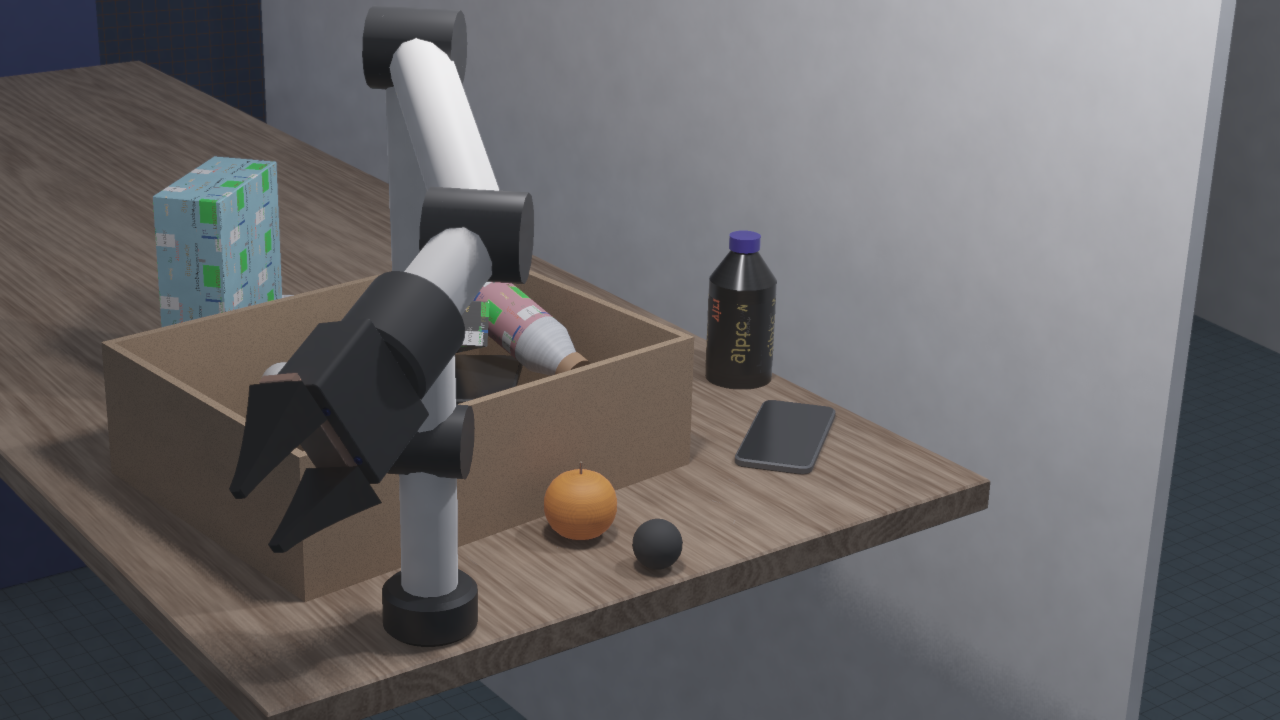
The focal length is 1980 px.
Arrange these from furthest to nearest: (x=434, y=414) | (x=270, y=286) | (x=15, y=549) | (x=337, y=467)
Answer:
(x=15, y=549) > (x=270, y=286) > (x=434, y=414) > (x=337, y=467)

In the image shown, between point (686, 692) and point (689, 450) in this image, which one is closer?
point (689, 450)

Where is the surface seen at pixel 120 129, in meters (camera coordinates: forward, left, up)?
(2.737, 0.717, 0.318)

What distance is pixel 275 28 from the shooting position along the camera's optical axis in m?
3.203

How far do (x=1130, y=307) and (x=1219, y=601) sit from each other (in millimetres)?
1677

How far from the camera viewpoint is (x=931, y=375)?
2.097 m

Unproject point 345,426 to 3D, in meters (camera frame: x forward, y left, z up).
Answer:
(1.029, 0.153, -0.035)

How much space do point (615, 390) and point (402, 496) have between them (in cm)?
29.3

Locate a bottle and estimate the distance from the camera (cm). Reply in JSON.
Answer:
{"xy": [741, 317], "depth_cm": 188.7}

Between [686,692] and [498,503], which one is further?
[686,692]

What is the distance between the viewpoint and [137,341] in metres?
1.674

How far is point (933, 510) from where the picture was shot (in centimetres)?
170.4

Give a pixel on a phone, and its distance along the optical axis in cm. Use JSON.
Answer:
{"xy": [785, 437], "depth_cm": 179.0}

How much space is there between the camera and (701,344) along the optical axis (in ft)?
6.643

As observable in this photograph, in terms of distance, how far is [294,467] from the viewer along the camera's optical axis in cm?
146.3

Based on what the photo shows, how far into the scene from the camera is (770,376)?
6.339 ft

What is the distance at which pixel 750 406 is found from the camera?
73.86 inches

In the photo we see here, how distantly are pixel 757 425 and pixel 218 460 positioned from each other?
510 mm

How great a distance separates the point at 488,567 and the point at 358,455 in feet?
1.743
